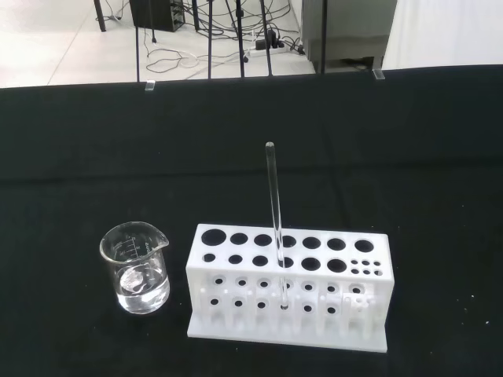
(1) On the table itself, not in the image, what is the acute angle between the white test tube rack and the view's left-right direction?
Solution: 7°
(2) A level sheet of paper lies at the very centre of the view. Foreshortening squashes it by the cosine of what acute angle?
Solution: 50°
